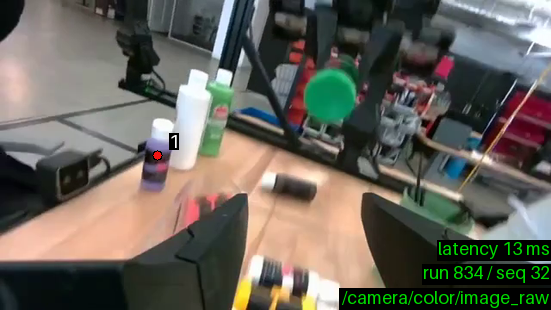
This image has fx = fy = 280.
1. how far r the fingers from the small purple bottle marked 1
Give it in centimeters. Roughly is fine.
32
